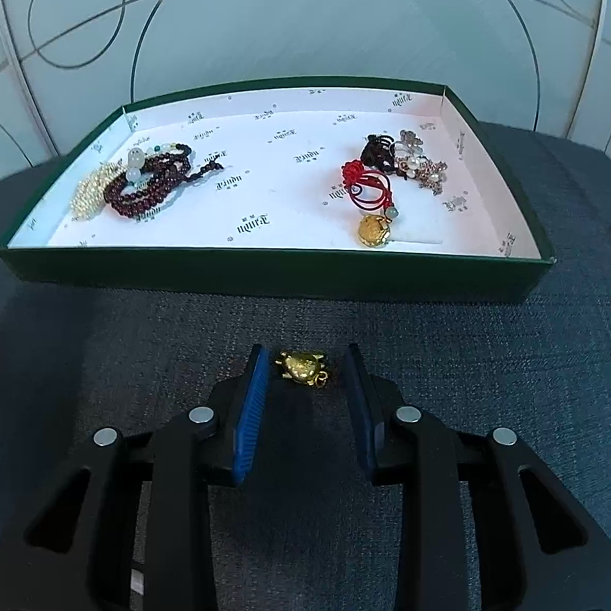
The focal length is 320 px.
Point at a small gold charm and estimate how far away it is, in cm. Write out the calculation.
Location: (304, 367)
Opposite edges: (282, 368), (325, 370)
Span in pixels = √((325 - 282)² + (370 - 368)²) = 43 px
Actual span ≈ 1.7 cm
Depth = focal length × actual span / span in pixels = 320 × 1.7 / 43 = 12.7 cm
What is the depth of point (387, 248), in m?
0.163
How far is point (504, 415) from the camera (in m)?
0.106
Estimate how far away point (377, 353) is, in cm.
13.0
